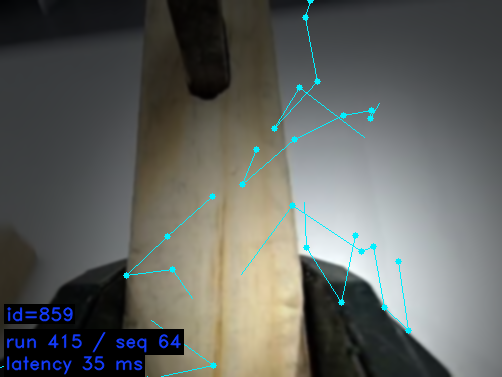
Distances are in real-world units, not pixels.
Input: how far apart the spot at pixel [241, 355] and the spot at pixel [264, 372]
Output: 0.5 cm
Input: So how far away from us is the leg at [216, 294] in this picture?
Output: 7.4 cm
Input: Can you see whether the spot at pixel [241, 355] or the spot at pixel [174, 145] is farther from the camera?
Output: The spot at pixel [174, 145]
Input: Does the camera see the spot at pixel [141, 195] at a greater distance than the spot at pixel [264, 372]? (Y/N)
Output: Y
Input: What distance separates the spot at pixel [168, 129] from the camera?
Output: 9.7 cm
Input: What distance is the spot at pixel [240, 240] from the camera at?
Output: 8.1 cm
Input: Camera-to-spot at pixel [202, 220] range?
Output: 8.4 cm
